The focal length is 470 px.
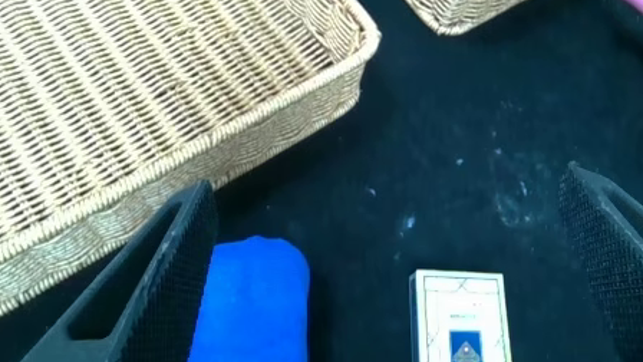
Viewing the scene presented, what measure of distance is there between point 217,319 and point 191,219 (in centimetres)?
14.8

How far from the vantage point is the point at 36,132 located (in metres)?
0.323

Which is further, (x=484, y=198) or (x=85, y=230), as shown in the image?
(x=484, y=198)

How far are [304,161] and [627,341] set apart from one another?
267mm

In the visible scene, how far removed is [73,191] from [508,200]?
0.305 m

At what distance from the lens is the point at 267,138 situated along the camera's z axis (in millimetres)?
310

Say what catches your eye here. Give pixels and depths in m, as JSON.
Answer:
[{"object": "card box", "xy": [465, 349], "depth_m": 0.278}]

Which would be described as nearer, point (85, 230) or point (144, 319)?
point (144, 319)

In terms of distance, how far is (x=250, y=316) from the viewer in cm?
24.1

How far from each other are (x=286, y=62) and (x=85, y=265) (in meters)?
0.202

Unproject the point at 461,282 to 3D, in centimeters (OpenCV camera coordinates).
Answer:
(9.2, 6.6, 29.6)

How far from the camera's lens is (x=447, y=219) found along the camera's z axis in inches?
13.08

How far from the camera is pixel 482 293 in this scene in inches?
11.60

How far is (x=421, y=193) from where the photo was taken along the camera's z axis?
33.9 centimetres

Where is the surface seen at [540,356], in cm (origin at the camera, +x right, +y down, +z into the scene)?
(14.7, 11.8, 29.7)

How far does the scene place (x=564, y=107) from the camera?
389 millimetres

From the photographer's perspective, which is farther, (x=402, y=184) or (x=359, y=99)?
(x=359, y=99)

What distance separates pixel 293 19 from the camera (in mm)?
384
